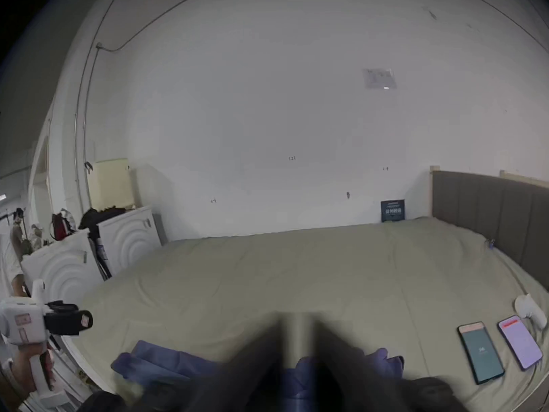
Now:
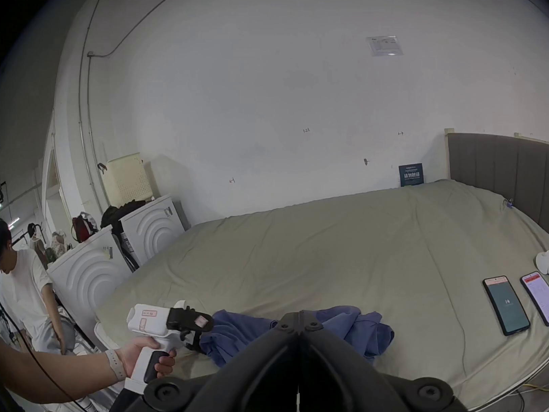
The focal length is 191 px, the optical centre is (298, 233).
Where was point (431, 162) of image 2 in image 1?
[414, 199]
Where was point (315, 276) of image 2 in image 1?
[283, 313]
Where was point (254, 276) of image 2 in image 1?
[222, 306]
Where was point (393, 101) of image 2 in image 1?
[382, 135]
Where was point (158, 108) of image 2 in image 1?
[151, 115]
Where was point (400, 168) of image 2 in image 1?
[382, 203]
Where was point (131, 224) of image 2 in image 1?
[109, 230]
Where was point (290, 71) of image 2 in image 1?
[283, 97]
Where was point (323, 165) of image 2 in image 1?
[305, 195]
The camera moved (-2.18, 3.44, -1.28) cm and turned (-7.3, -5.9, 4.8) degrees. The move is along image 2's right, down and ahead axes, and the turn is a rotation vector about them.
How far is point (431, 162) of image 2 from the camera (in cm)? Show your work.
In image 1: (414, 199)
Lens distortion: too large to triangulate
Depth ≈ 105.1 cm
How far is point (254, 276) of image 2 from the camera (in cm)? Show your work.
In image 1: (222, 306)
Lens distortion: too large to triangulate
Depth ≈ 59.8 cm
